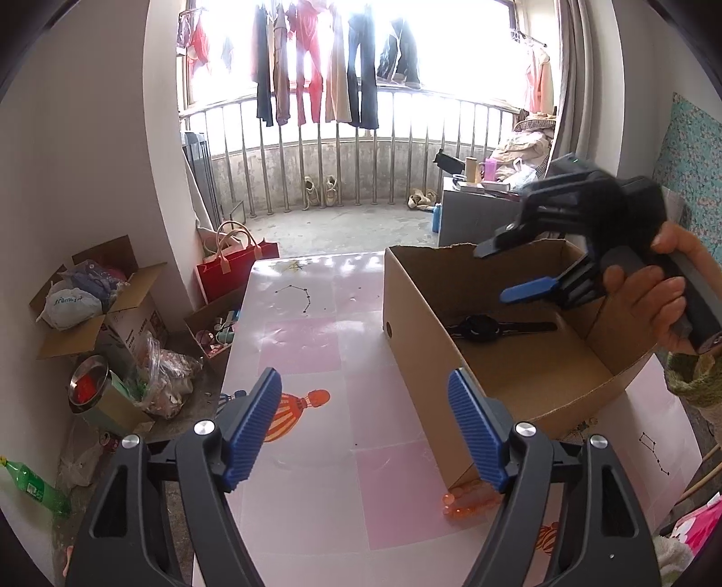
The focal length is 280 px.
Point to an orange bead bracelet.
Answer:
(465, 499)

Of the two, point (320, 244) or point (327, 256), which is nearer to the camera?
point (327, 256)

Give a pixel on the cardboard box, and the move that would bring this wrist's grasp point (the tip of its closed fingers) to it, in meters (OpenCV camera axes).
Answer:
(420, 343), offset (0.050, -0.003, 0.095)

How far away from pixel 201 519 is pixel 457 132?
2477 millimetres

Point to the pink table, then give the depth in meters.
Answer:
[316, 488], 0.195 meters

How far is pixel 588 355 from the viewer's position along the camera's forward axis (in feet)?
0.97

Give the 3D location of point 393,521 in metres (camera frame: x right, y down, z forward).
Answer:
(0.026, 0.172, 0.170)

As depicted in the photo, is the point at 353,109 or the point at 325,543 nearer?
the point at 325,543

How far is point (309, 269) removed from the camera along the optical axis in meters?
0.47

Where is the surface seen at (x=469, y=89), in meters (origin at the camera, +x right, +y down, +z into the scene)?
(0.874, -1.724, 1.602)

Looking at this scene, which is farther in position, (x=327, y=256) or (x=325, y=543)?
(x=327, y=256)

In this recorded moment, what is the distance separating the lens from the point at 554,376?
0.905ft

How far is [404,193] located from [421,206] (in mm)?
209

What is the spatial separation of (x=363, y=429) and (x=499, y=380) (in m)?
0.16

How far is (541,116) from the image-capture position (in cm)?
128.6

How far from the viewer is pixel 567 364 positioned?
0.29 metres

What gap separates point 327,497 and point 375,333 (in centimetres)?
20.8

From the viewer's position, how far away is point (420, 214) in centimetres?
207.2

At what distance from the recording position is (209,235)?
3.496ft

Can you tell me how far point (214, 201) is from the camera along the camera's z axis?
1.43 metres
